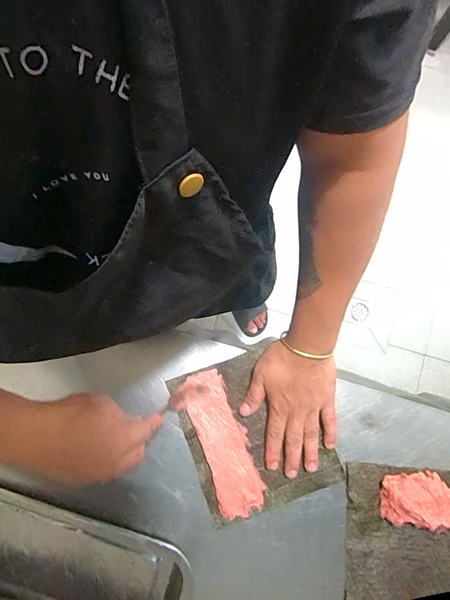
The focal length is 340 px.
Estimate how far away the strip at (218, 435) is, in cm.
45.3
